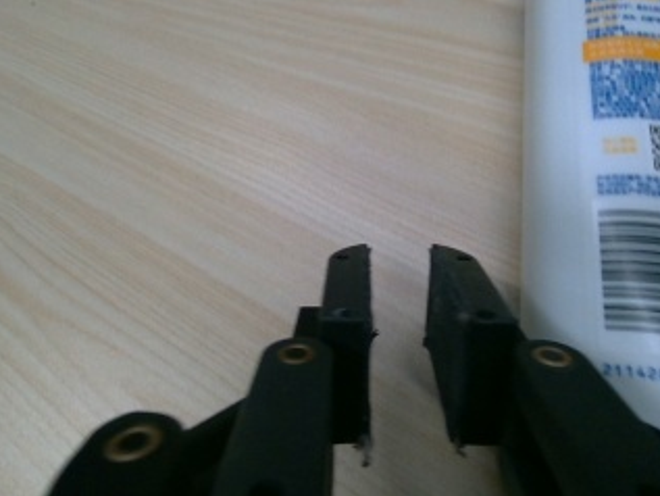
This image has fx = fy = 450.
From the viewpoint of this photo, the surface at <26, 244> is 162 mm away.
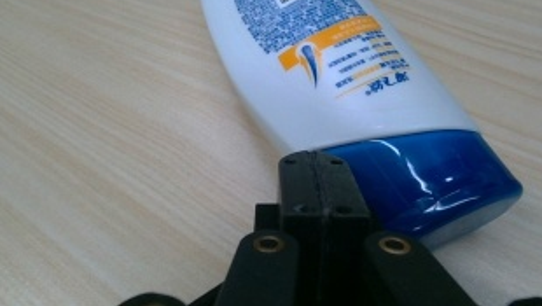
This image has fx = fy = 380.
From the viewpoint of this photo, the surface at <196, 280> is 123 mm away.
